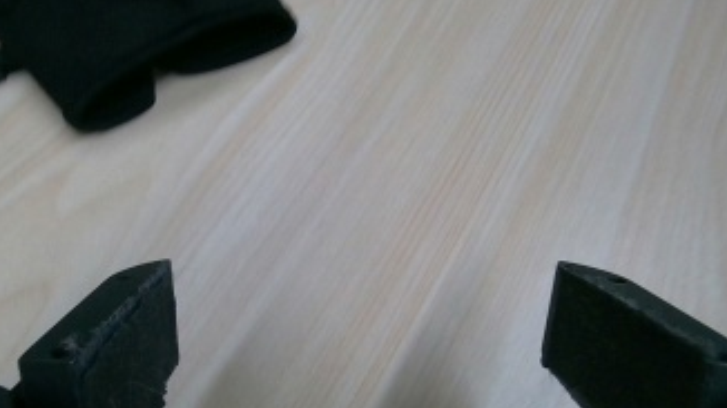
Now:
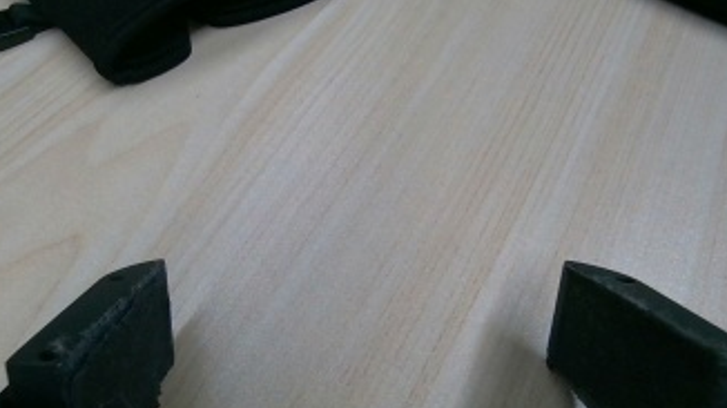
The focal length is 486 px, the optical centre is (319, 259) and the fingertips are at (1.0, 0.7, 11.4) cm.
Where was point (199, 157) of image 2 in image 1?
[160, 207]
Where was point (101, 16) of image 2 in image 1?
[72, 70]
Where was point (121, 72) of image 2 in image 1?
[89, 123]
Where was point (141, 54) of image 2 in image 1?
[108, 105]
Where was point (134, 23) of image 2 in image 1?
[101, 80]
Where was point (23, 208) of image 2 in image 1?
out of view
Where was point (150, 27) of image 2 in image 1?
[117, 81]
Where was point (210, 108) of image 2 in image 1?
[172, 159]
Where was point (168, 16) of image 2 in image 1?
[135, 72]
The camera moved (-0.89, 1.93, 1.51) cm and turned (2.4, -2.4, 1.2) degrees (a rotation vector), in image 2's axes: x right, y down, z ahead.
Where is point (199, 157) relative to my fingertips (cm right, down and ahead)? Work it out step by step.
Match in image 1: (160, 207)
Lens distortion: small
Corrected for the turn = (160, 207) rotated by (-2.4, 2.4, -1.2) degrees = (182, 231)
Shift in y = 231 - 157 = 74 px
Pixels from centre = 231 - 259 = -28 px
Depth = (focal length · move down - pixels from centre · move ahead) / shift = (486 · 1.93 - (-28) · 1.51) / 74 = (937.98 - (-42.28)) / 74 = 980.26 / 74 = 13.2 cm
Right of the camera = (x - centre x) · depth / focal length = (199 - 319) · 13.2 / 486 = -3.3 cm
Down from the camera = (y - centre y) · depth / focal length = (157 - 259) · 13.2 / 486 = -2.8 cm
From the fingertips = (right, down, depth) - fingertips = (-3.3, -2.8, 13.2) - (1.0, 0.7, 11.4) = (-4.3, -3.5, 1.8) cm
Would the fingertips close on that exact spot? no
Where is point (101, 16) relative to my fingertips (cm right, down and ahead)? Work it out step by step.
Match in image 1: (72, 70)
Lens distortion: small
Corrected for the turn = (72, 70) rotated by (-2.4, 2.4, -1.2) degrees = (97, 101)
Shift in y = 101 - 16 = 85 px
Pixels from centre = 101 - 259 = -158 px
Depth = (focal length · move down - pixels from centre · move ahead) / shift = (486 · 1.93 - (-158) · 1.51) / 85 = (937.98 - (-238.58)) / 85 = 1176.56 / 85 = 13.8 cm
Right of the camera = (x - centre x) · depth / focal length = (101 - 319) · 13.8 / 486 = -6.2 cm
Down from the camera = (y - centre y) · depth / focal length = (16 - 259) · 13.8 / 486 = -6.9 cm
From the fingertips = (right, down, depth) - fingertips = (-6.2, -6.9, 13.8) - (1.0, 0.7, 11.4) = (-7.2, -7.6, 2.4) cm
Would the fingertips close on that exact spot? no
